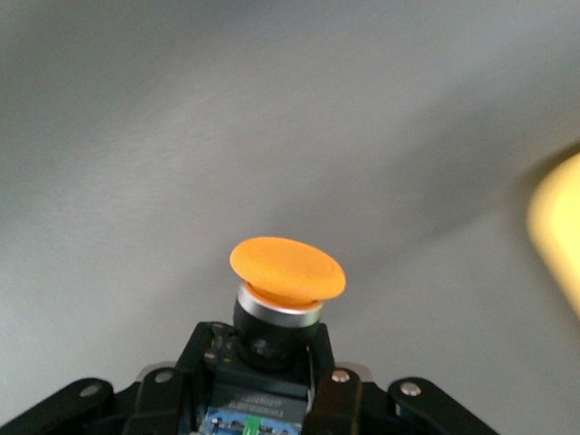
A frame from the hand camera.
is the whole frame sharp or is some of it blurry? Some of it is blurry, notably the right edge
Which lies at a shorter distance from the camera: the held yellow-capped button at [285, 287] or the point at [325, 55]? the held yellow-capped button at [285, 287]
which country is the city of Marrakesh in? Morocco
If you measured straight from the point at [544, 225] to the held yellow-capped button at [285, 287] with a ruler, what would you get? around 206 mm
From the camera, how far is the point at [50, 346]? around 383 mm
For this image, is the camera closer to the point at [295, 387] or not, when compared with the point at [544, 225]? yes
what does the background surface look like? Plain, smooth grey surface
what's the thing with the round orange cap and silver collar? It's a mushroom-style push button.
